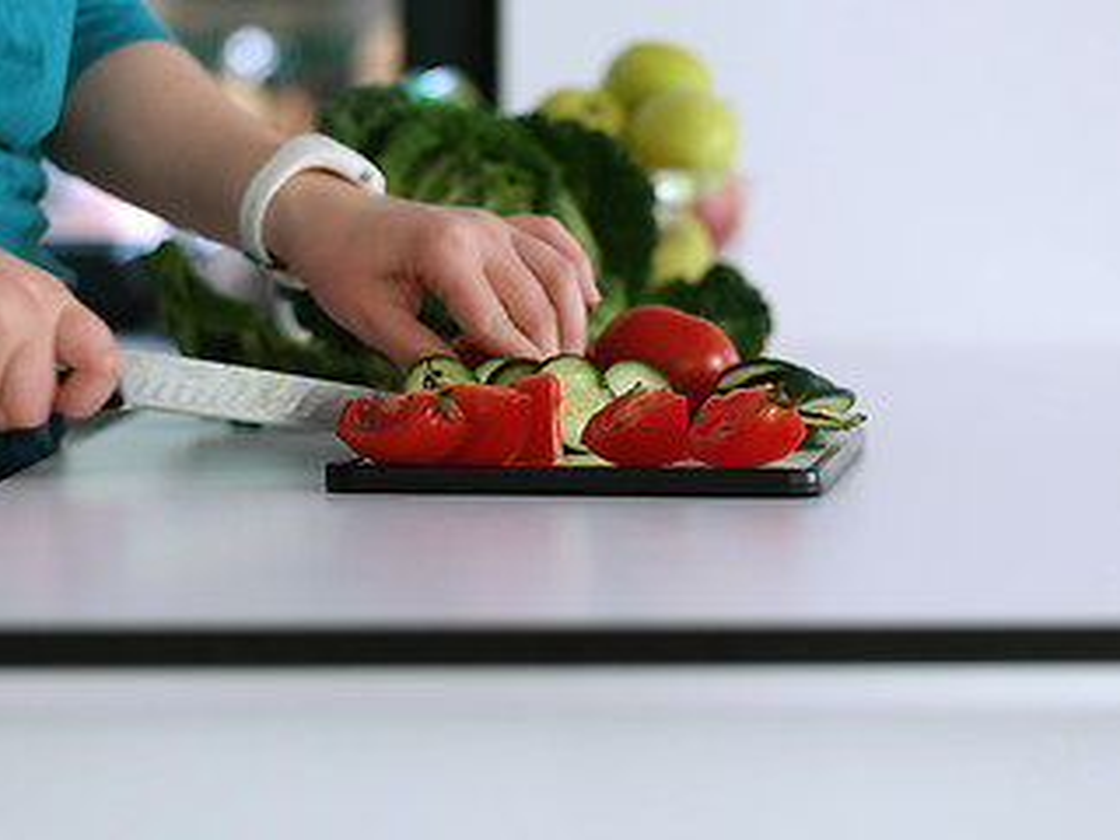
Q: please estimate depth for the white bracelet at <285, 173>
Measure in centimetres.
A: 133.2 centimetres or so.
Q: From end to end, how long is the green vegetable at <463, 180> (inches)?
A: It comes to about 13.3 inches.
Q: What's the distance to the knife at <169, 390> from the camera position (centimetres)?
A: It's 116.9 centimetres away.
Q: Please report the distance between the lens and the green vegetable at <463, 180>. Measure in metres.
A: 1.618 metres, roughly.
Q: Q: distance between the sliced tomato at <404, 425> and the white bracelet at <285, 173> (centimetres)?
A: About 23.0 centimetres.
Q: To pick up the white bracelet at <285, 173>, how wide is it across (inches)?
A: It measures about 2.6 inches.
